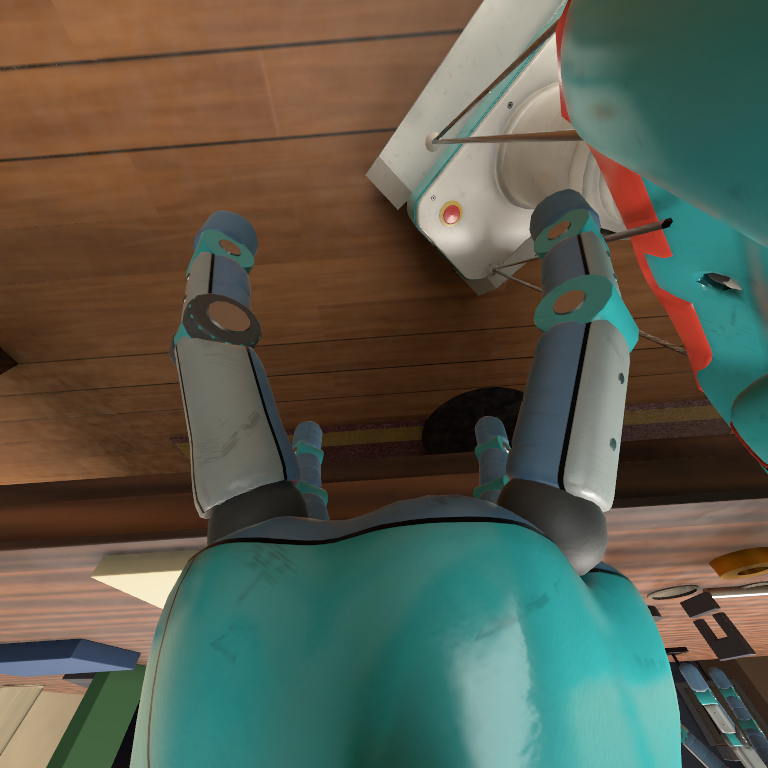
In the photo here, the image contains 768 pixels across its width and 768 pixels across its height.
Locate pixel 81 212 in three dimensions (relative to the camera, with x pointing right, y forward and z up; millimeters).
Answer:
(-808, 739, 458)

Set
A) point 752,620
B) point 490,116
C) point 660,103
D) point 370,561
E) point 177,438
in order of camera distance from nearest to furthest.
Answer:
point 370,561
point 660,103
point 490,116
point 752,620
point 177,438

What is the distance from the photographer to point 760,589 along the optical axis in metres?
0.51

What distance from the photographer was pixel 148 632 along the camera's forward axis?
22.27 inches

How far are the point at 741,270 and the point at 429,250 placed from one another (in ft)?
2.43

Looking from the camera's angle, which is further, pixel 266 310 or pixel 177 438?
pixel 177 438

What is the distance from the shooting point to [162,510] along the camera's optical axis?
1.094 feet

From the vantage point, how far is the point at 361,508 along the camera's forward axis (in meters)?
0.32

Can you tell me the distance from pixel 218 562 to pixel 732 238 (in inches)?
11.20

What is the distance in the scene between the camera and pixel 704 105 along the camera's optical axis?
67 mm

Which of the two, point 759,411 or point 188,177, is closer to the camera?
point 759,411

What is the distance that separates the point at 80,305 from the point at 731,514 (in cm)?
154.2

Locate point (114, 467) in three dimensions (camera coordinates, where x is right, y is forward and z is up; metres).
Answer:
(-1.406, 1.443, -0.436)

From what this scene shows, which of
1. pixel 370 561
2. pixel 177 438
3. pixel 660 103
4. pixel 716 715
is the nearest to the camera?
pixel 370 561

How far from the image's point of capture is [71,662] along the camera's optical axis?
58.0cm

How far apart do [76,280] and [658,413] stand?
7.680 ft

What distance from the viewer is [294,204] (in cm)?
74.6

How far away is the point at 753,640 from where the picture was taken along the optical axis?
1.03m

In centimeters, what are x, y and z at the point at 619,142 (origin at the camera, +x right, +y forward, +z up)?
(9.5, 11.2, 9.8)

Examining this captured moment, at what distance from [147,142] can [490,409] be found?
134.2cm

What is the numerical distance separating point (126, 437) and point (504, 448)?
1739 millimetres

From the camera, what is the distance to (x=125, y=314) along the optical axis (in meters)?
0.92

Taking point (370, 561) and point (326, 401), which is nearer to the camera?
point (370, 561)
